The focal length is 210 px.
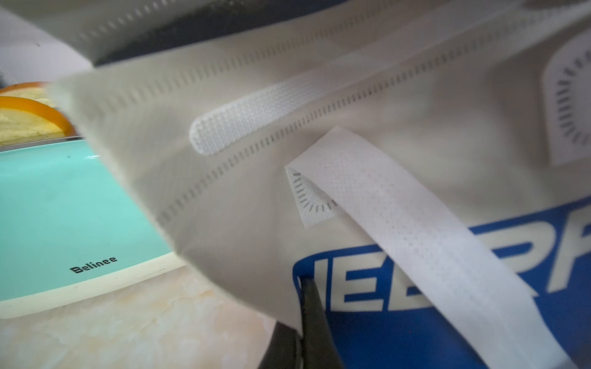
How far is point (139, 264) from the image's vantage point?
0.26m

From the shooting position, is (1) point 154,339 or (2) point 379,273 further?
(1) point 154,339

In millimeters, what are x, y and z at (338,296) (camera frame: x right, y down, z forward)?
(19, 52, 97)

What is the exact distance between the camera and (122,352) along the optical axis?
0.22 metres

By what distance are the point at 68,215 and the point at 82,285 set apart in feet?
0.36

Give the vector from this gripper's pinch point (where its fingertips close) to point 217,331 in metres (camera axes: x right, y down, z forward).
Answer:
(-0.091, 0.113, 0.139)

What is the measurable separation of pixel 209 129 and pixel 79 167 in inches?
7.74

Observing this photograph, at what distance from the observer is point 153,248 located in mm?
250

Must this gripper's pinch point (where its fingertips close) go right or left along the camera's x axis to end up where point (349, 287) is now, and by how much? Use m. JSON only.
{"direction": "right", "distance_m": 0.024}

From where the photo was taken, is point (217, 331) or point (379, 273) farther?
point (217, 331)

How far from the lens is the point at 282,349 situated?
2.35 inches

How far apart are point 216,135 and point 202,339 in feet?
0.85

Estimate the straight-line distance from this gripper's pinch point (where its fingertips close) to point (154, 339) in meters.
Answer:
0.24

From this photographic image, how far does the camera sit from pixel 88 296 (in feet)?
0.84

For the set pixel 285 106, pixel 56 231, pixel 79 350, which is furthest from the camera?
pixel 79 350

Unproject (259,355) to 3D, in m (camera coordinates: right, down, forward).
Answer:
(-0.040, 0.177, 0.218)

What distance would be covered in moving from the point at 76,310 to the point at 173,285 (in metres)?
0.11

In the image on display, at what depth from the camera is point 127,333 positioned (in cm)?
23.6

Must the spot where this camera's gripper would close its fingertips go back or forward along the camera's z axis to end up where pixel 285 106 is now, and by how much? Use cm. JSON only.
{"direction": "back", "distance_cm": 2.8}

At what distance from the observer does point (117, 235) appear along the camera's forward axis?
0.728ft

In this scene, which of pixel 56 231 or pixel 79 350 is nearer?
pixel 56 231

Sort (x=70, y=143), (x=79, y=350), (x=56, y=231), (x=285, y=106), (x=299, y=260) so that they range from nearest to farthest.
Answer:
(x=285, y=106) < (x=299, y=260) < (x=70, y=143) < (x=56, y=231) < (x=79, y=350)

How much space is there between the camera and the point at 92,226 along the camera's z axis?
0.21 metres

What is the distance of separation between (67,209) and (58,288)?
0.13 m

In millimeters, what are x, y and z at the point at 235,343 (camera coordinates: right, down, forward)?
(-68, 170, 226)

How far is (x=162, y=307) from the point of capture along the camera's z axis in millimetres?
253

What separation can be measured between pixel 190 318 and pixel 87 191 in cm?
16.8
